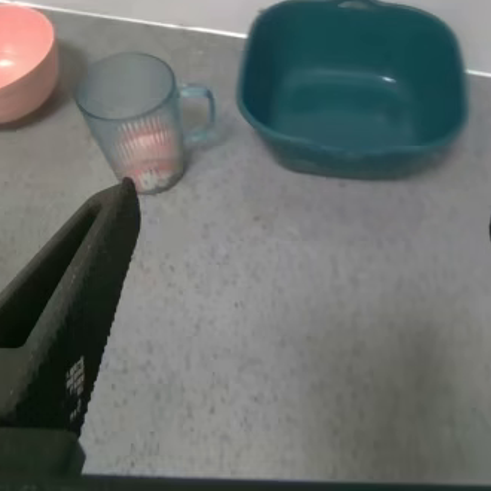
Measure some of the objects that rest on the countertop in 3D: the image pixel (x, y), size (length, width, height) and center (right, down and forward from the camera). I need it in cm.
- clear glass mug: [128, 103]; [10.5, 9.0, 10.8]; [-8.8, -11.1, 45.3] cm

